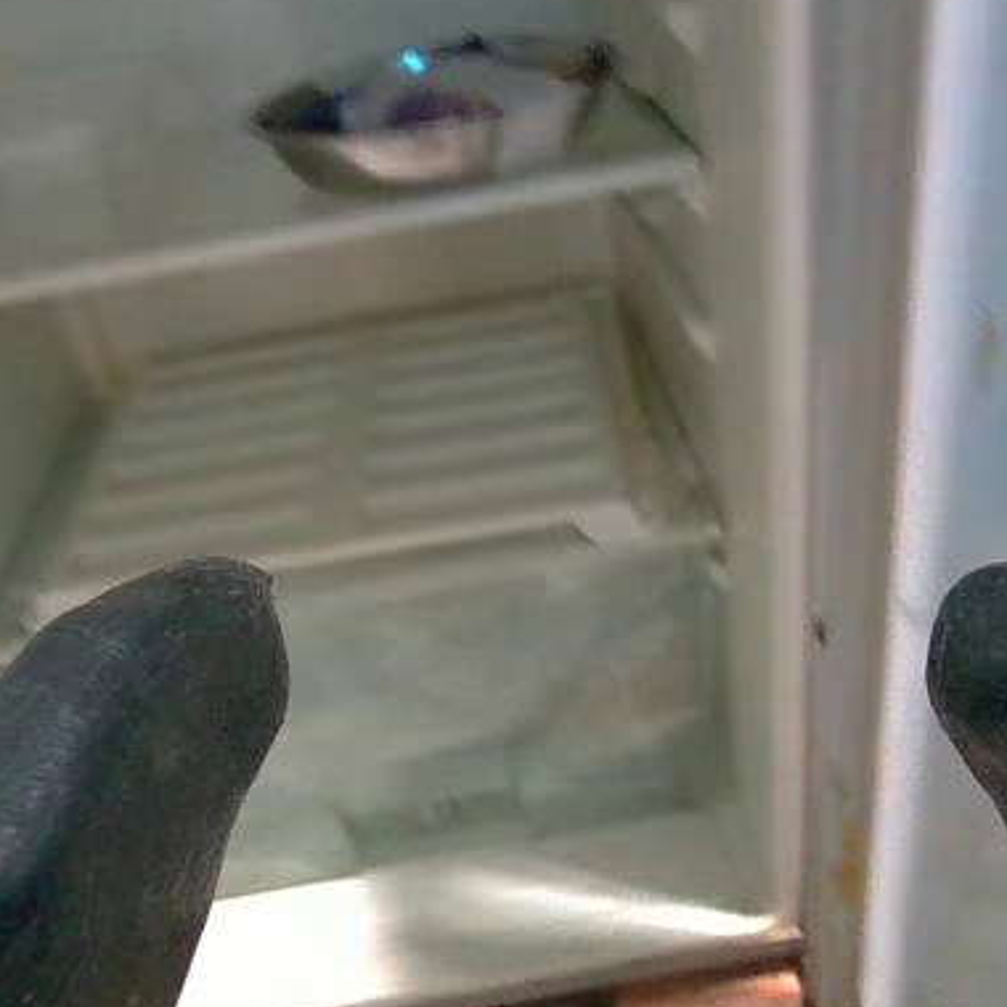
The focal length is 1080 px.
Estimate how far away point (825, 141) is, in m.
0.31
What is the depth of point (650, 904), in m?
0.62
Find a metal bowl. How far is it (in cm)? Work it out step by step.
Location: (401, 117)
Endpoints: (274, 148), (604, 82)
Size in the image = √((604 − 274)² + (148 − 82)²) = 337 px
True size ≈ 13.9 cm
Depth = focal length × true size ÷ size in the image = 1080 × 13.9 ÷ 337 = 44.5 cm
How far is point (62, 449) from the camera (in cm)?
64.5
